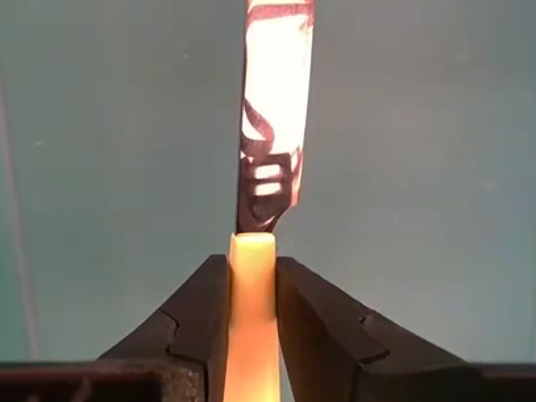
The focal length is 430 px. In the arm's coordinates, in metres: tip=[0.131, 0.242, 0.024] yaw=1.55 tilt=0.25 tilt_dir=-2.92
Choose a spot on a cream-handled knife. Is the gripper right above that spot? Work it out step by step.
Cream-handled knife: pixel (252, 286)
Where the gripper would land: (252, 273)
Offset right in the image ≈ -0.001 m
Offset up in the image ≈ 0.000 m
Image right, in the arm's axes = (cos(yaw), sin(yaw)) = (cos(1.55), sin(1.55)) = (0.021, 1.000)
Image up, in the arm's axes = (-sin(yaw), cos(yaw)) = (-1.000, 0.021)
Move = offset right × image right + offset up × image up = -0.001 × (0.021, 1.000) + 0.000 × (-1.000, 0.021) = (0.000, -0.001) m
New position = tip + move = (0.131, 0.242) + (0.000, -0.001) = (0.131, 0.241) m
Distance to move = √(0.000² + (-0.001)²) = 0.001 m
Lined up (within 0.02 m)? 0.001 < 0.02, so yes
